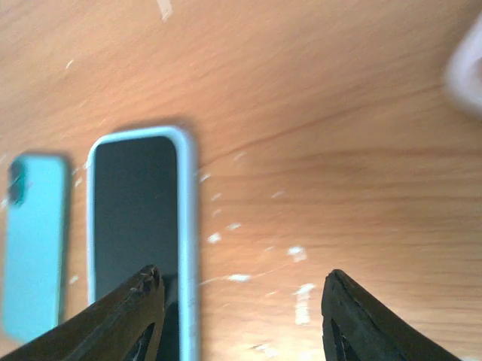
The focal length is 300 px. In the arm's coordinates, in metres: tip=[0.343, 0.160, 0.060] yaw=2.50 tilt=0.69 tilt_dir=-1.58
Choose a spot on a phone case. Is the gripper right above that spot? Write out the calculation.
Phone case: at (190, 338)
Going straight down, the gripper lands at: (292, 252)
Gap right in the picture ≈ -0.052 m
Gap up in the picture ≈ -0.048 m
Picture right, in the arm's axes = (cos(yaw), sin(yaw)) = (cos(2.50), sin(2.50)) = (-0.801, 0.598)
Picture up, in the arm's axes = (-sin(yaw), cos(yaw)) = (-0.598, -0.801)
Move = gap right × picture right + gap up × picture up = -0.052 × (-0.801, 0.598) + (-0.048) × (-0.598, -0.801) = (0.070, 0.007) m
New position = tip + move = (0.343, 0.160) + (0.070, 0.007) = (0.413, 0.167) m
Distance to move = √(0.070² + 0.007²) = 0.070 m
Lined up (within 0.02 m)? 0.070 ≥ 0.02, so no
